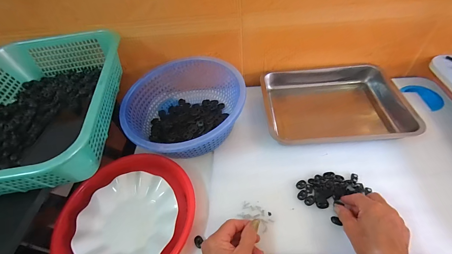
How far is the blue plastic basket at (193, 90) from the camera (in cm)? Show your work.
Edges: (119, 107), (243, 106)
Actual size ≈ 29.3 cm
Size in the image = √((243 − 119)² + (107 − 106)²) = 124 px
Focal length ≈ 220 px
Depth = focal length × actual size / size in the image = 220 × 29.3 / 124 = 52.0 cm
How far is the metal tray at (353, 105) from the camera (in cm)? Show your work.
Edges: (268, 123), (416, 112)
Actual size ≈ 36.6 cm
Size in the image = √((416 − 268)² + (123 − 112)²) = 148 px
Depth = focal length × actual size / size in the image = 220 × 36.6 / 148 = 54.4 cm
